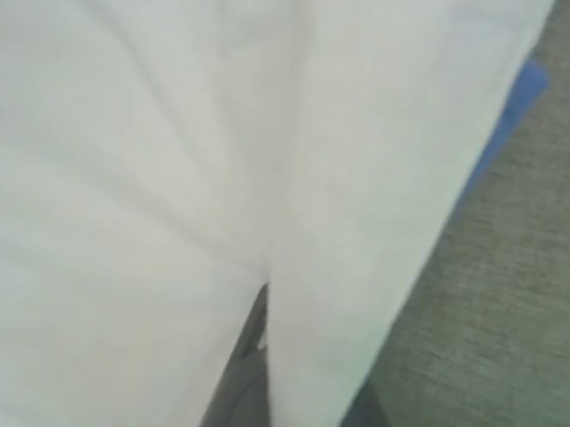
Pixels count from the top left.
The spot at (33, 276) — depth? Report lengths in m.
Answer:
0.151 m
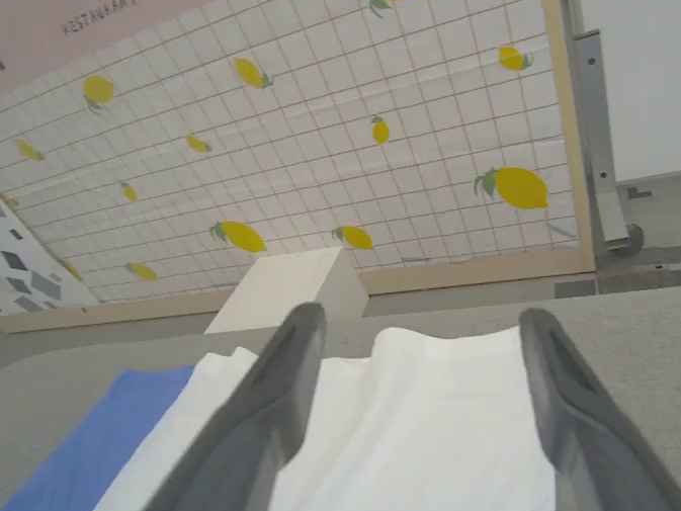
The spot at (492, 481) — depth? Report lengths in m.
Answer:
0.267 m
